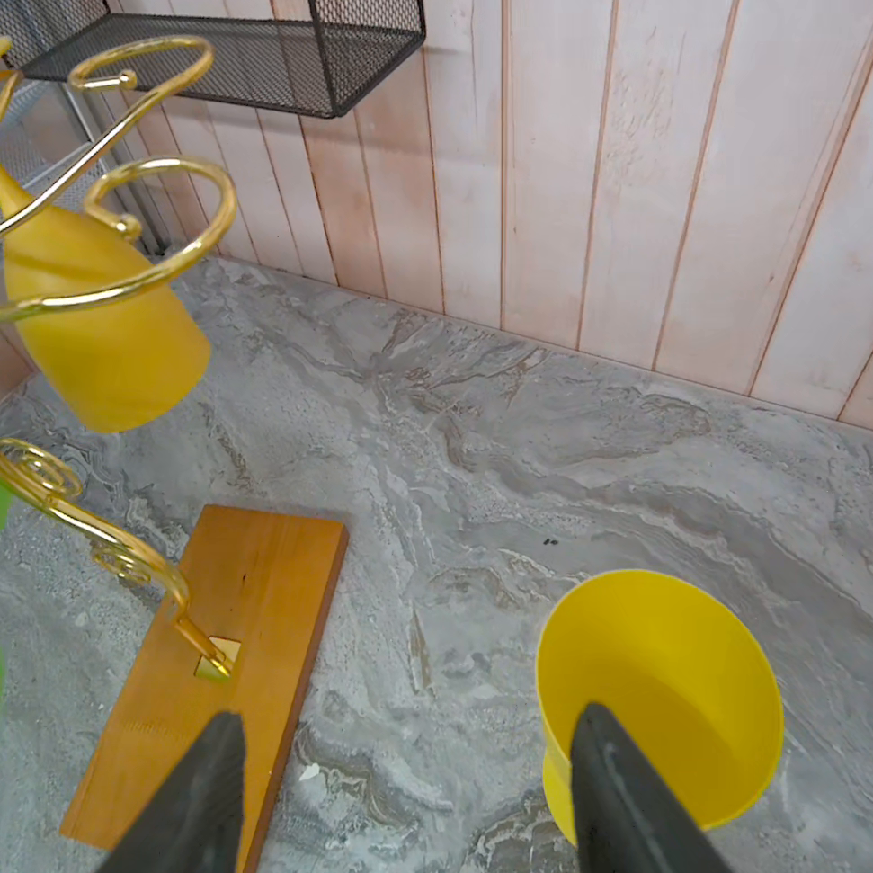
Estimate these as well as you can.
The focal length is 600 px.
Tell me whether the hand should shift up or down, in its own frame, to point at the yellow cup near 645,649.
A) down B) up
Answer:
A)
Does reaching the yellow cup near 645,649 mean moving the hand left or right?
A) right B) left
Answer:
A)
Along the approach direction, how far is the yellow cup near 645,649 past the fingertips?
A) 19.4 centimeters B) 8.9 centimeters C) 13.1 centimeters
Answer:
C)
